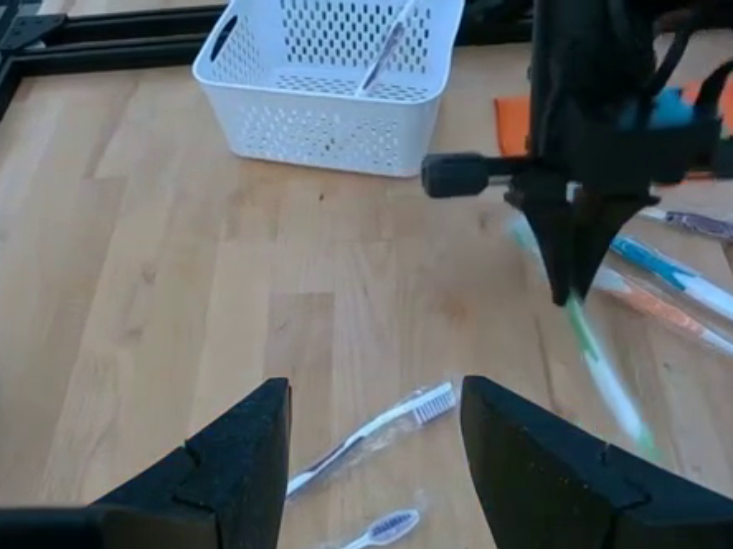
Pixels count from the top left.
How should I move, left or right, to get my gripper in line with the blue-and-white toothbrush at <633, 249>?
right
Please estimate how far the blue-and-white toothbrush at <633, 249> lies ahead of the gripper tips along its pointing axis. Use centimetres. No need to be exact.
27
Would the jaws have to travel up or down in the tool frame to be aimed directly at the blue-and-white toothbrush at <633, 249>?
down
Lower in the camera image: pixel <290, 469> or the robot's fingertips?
pixel <290, 469>
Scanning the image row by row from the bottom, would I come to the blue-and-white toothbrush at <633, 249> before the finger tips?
no
